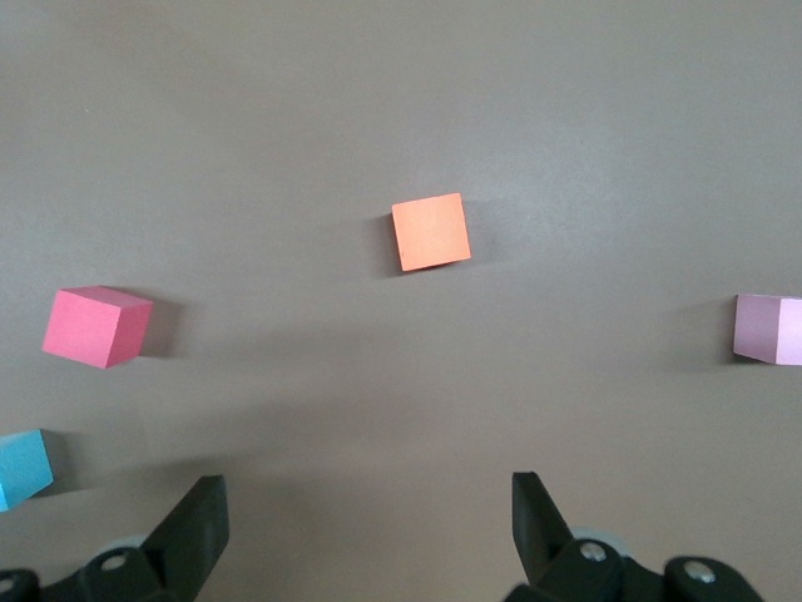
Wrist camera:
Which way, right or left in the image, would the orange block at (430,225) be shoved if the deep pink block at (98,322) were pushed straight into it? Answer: right
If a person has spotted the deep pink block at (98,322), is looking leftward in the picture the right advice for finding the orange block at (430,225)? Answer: no
